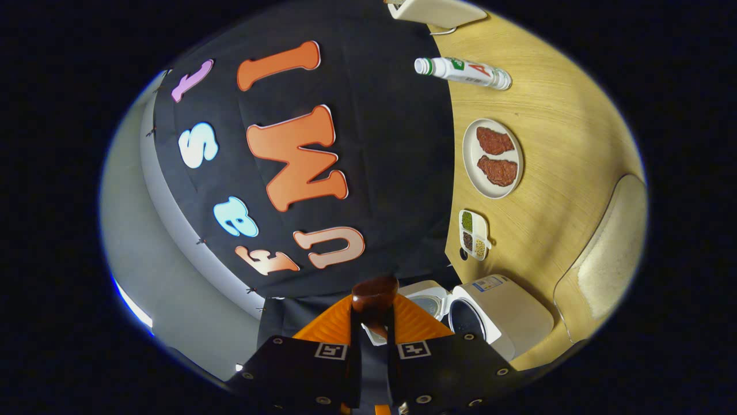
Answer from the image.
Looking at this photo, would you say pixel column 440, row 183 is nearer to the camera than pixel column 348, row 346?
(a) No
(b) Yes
(a) No
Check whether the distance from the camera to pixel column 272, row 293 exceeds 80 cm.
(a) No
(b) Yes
(b) Yes
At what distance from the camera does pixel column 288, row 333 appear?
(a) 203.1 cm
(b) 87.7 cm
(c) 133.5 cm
(b) 87.7 cm
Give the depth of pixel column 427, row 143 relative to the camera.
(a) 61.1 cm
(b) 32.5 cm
(a) 61.1 cm
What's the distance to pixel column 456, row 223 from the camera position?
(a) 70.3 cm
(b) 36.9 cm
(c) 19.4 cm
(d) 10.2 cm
(a) 70.3 cm
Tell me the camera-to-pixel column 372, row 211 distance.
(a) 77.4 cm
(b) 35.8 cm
(a) 77.4 cm
